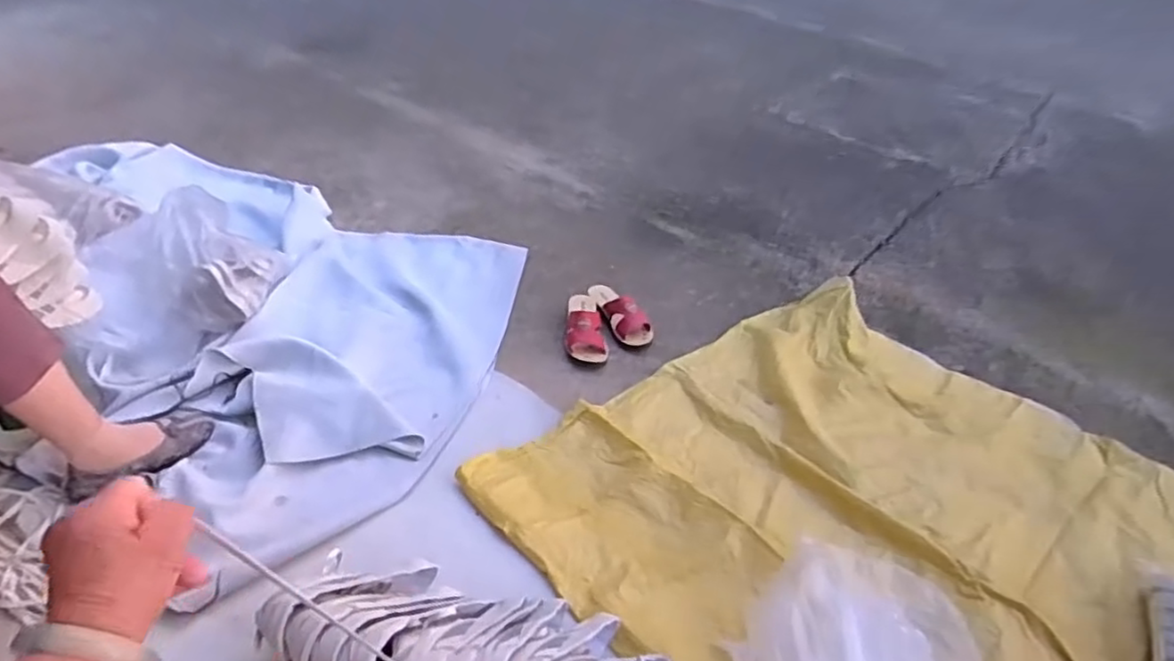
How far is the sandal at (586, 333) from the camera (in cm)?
154.9
